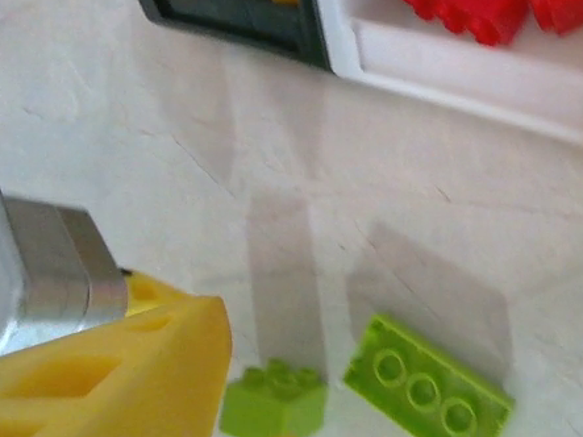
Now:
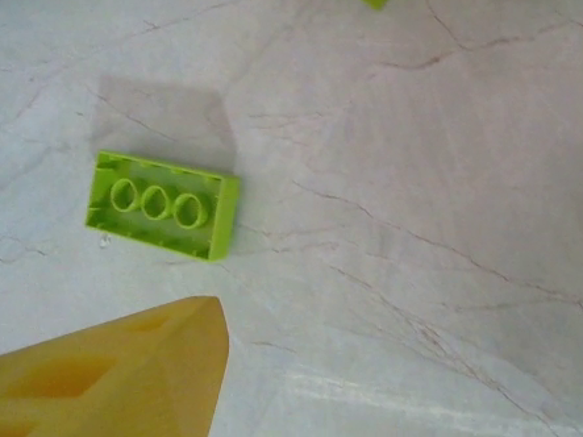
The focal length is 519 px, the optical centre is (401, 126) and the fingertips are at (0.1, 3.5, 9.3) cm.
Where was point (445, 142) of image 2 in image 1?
out of view
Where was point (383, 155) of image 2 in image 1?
out of view
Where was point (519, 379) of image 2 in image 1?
out of view
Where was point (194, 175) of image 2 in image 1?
[475, 389]
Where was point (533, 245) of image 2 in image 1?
out of view
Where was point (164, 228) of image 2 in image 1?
[427, 422]
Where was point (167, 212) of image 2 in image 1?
[435, 408]
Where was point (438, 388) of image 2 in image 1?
out of view
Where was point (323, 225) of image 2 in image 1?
out of view
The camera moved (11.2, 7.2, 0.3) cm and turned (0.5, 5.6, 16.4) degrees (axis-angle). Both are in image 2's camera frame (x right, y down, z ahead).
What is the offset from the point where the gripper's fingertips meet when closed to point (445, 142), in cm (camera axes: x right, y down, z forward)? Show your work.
Same point in image 1: out of view, so can't triangulate
Depth ≈ 17.3 cm
Right of the camera = (x - centre x) * depth / focal length = (445 - 401) * 17.3 / 519 = 1.5 cm
Down from the camera = (y - centre y) * depth / focal length = (142 - 126) * 17.3 / 519 = 0.5 cm
From the fingertips = (right, down, depth) - fingertips = (1.5, 0.5, 17.3) - (0.1, 3.5, 9.3) = (1.4, -3.0, 8.0) cm
Between the fingers? no
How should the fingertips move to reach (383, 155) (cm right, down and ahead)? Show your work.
Same point in image 1: out of view, so can't triangulate
Depth ≈ 18.0 cm
Right of the camera = (x - centre x) * depth / focal length = (383 - 401) * 18.0 / 519 = -0.6 cm
Down from the camera = (y - centre y) * depth / focal length = (155 - 126) * 18.0 / 519 = 1.0 cm
From the fingertips = (right, down, depth) - fingertips = (-0.6, 1.0, 18.0) - (0.1, 3.5, 9.3) = (-0.7, -2.5, 8.7) cm
Between the fingers? no
